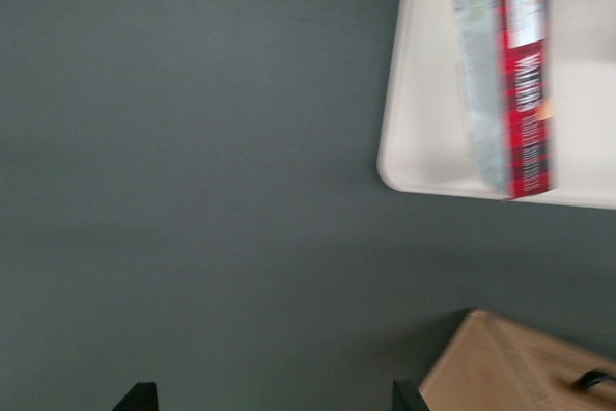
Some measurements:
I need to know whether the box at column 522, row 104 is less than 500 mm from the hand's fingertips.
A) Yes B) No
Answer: A
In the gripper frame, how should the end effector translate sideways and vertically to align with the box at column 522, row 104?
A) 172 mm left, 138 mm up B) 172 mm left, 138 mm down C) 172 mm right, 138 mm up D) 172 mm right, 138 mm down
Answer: C
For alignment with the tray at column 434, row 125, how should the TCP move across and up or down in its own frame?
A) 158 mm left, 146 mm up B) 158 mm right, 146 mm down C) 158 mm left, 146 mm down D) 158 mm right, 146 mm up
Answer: D
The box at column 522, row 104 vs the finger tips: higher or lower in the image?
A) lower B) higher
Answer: B
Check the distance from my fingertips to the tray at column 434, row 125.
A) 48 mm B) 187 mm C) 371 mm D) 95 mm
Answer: C
